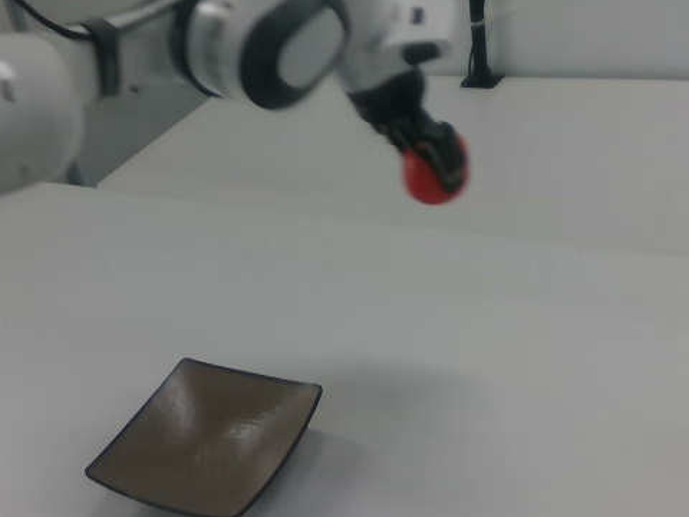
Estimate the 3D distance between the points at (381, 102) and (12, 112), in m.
0.37
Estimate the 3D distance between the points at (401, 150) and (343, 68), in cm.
18.8
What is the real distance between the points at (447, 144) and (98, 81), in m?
0.33
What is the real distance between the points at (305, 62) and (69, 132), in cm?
20.7
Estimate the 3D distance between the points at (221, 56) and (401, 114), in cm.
20.8
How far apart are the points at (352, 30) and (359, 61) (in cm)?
3.2
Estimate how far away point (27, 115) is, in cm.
56.2
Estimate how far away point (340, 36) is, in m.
0.72
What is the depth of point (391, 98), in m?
0.81
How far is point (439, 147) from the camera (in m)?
0.83
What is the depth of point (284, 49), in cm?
68.5
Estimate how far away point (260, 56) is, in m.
0.68
